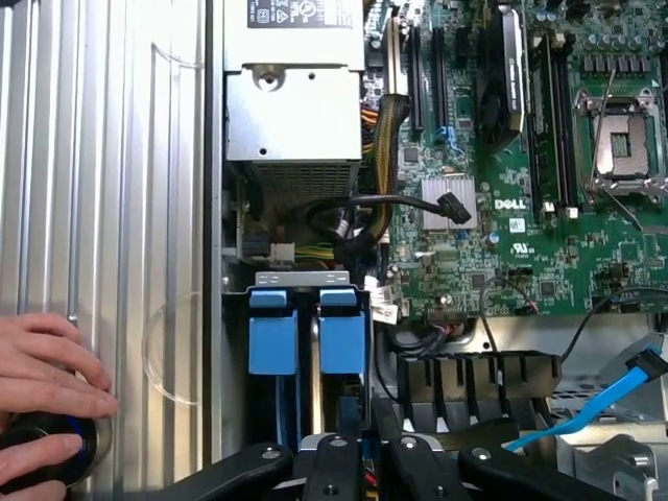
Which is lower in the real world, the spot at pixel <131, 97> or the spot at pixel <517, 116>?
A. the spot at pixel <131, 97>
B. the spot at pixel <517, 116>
A.
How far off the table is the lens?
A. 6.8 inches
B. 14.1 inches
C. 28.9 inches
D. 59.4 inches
B.
